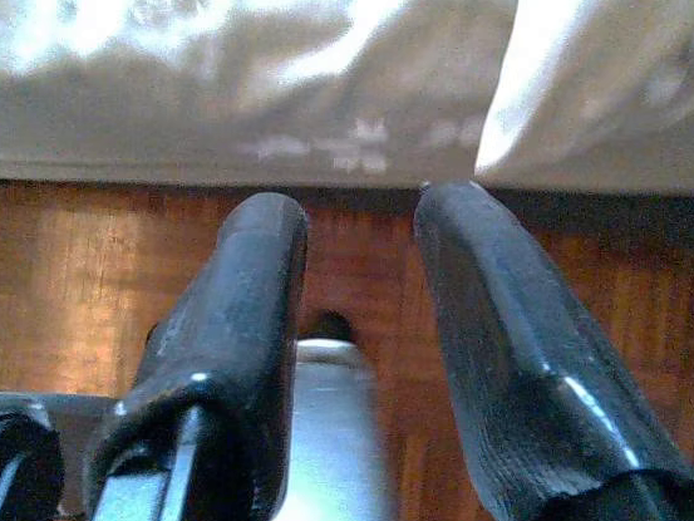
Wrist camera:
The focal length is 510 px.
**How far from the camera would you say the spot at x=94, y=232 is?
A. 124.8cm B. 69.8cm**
B.

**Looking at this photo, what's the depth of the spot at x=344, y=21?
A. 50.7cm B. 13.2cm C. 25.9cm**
C.

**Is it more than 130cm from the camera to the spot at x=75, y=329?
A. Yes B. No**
B.

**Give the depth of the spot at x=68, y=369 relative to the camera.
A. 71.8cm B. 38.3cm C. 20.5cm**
A.

